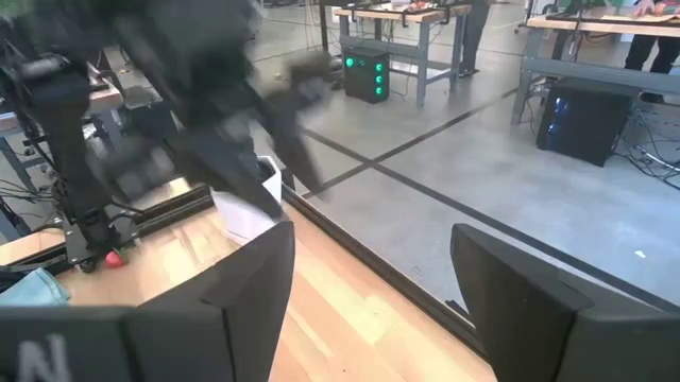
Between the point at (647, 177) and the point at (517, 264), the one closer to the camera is the point at (517, 264).
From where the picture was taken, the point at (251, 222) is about sixty-five centimetres away.
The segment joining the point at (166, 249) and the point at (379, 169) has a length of one hundred ninety-five centimetres.
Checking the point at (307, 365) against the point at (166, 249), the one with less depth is the point at (307, 365).
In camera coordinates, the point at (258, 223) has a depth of sixty-five centimetres.
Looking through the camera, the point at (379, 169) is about two hundred fifty-two centimetres away.
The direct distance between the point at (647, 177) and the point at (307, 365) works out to two hundred sixty-seven centimetres.
